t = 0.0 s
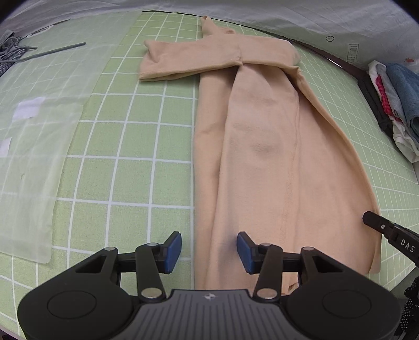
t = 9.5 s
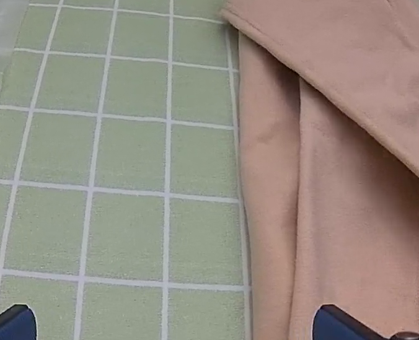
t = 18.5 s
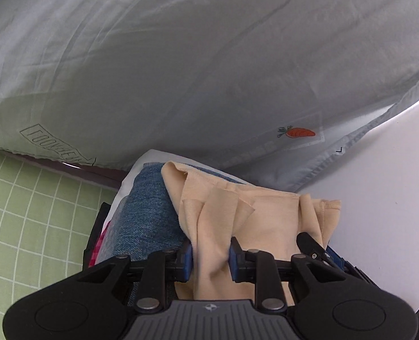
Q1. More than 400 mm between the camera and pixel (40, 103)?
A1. no

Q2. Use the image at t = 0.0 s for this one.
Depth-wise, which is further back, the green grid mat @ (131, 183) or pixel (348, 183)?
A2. pixel (348, 183)

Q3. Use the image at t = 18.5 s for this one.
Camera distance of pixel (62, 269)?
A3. 191 mm

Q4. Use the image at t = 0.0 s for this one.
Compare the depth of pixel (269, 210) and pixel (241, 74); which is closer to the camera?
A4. pixel (269, 210)

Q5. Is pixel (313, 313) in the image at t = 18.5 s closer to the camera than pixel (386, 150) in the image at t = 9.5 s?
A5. yes

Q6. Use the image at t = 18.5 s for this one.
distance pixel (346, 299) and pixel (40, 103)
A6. 306 mm

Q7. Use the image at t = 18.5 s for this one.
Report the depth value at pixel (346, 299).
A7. 50 mm

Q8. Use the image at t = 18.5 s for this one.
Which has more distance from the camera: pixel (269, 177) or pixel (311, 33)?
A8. pixel (269, 177)

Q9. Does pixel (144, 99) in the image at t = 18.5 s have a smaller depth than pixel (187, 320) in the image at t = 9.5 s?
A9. no

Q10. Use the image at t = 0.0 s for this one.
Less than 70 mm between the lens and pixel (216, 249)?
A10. no

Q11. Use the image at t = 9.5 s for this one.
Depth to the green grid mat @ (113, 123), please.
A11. 248 mm

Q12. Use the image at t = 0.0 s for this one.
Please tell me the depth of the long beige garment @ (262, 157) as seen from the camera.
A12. 199 mm

